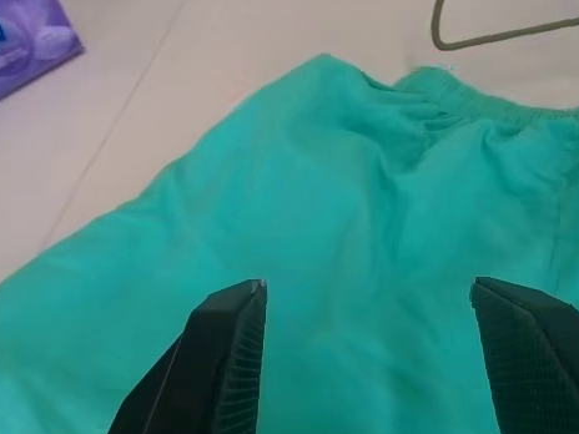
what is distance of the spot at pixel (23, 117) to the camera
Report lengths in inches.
The depth is 13.8 in.

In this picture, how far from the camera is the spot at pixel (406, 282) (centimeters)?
It's roughly 18.0 cm from the lens.

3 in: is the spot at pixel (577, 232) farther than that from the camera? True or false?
true

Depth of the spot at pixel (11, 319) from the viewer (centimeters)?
It's roughly 20.1 cm from the lens.

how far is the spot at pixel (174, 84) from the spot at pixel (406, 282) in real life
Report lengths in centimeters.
That's roughly 23.8 cm.

